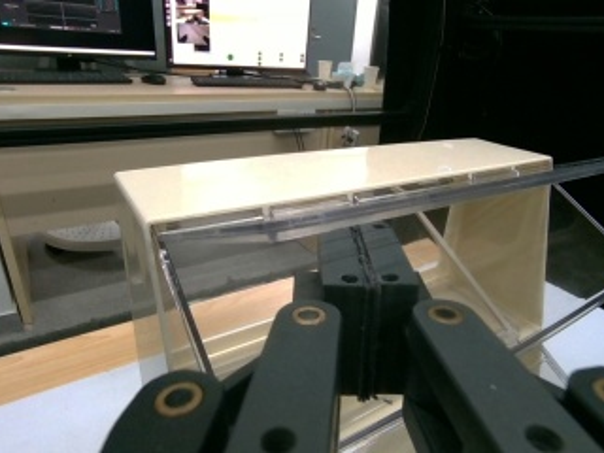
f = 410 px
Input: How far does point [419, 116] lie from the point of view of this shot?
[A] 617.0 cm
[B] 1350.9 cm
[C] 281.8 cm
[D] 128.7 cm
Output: D
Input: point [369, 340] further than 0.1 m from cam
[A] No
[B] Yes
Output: A
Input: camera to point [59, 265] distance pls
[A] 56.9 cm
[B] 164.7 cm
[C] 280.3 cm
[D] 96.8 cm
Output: B
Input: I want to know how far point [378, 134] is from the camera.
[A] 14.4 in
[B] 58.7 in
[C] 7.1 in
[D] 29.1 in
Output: B
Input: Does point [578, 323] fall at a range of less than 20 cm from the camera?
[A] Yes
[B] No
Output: B
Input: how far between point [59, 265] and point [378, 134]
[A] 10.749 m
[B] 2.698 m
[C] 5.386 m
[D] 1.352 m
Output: D
